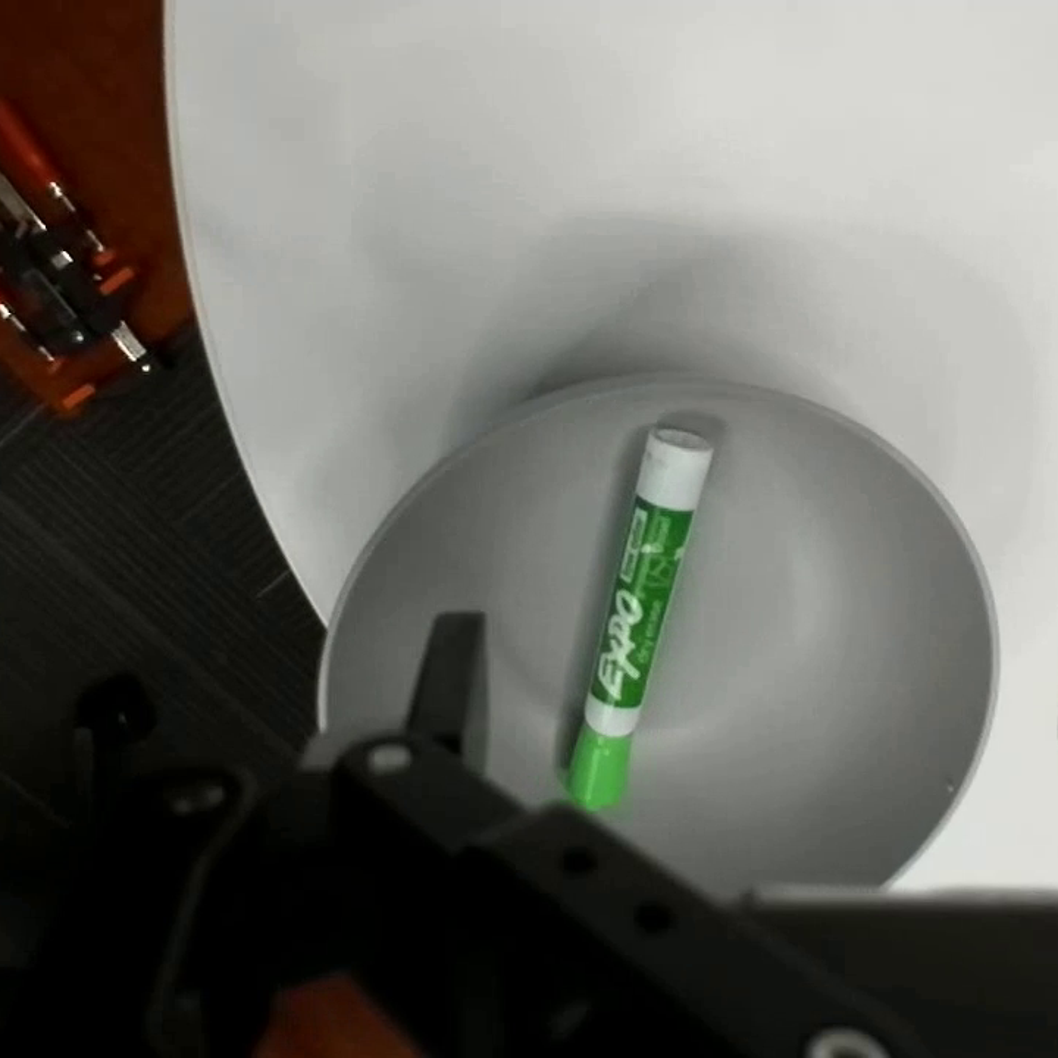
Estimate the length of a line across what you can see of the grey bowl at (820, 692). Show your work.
Real size ≈ 16.1 cm
Edge pixels: (394, 510), (983, 733)
Size in pixels = sqrt((983 - 394)^2 + (733 - 510)^2) = 630 px
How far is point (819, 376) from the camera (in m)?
0.310
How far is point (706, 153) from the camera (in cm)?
28.6
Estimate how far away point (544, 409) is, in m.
0.249
